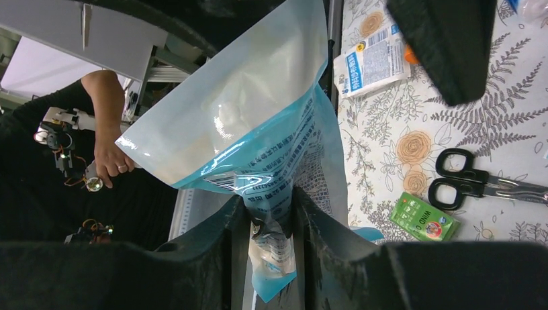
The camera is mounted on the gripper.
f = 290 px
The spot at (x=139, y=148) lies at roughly 10.8 cm from the camera.
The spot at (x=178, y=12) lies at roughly 12.1 cm from the camera.
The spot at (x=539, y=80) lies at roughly 25.4 cm from the camera.
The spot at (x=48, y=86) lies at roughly 253.8 cm from the camera.
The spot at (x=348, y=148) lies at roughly 40.3 cm from the camera.
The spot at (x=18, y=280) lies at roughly 3.1 cm from the camera.
